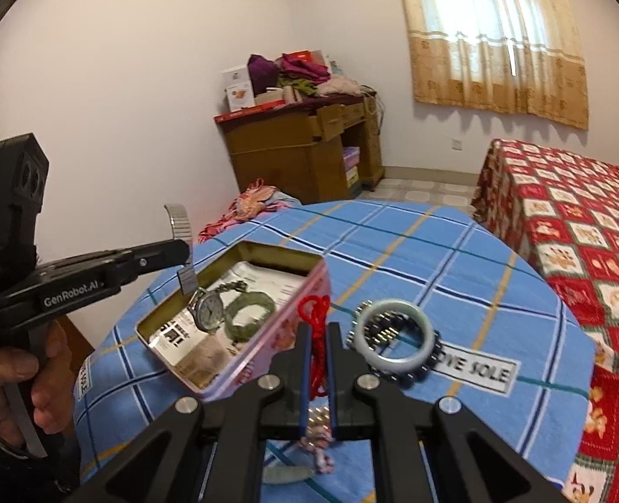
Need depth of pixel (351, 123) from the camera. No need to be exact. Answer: That's 158 centimeters.
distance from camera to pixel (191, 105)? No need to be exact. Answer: Roughly 115 centimeters from the viewpoint.
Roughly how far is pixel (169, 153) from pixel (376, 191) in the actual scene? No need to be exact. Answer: 155 centimeters
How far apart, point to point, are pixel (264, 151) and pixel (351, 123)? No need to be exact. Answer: ~64 centimeters
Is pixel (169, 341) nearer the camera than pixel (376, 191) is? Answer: Yes
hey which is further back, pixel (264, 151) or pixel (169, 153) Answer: I'd go with pixel (264, 151).
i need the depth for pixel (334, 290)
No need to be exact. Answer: Somewhere near 31 centimeters.
